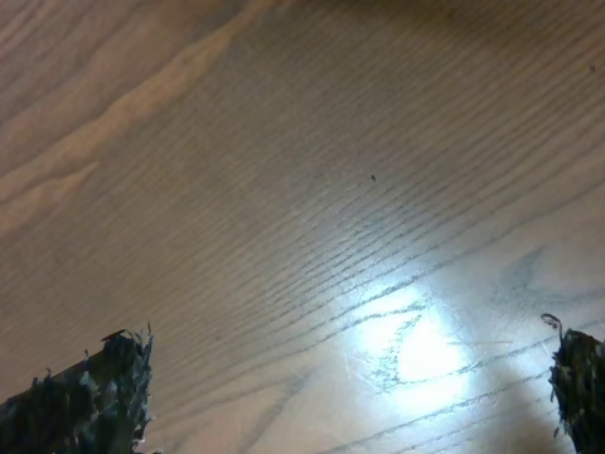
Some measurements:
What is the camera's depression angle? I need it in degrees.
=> 70
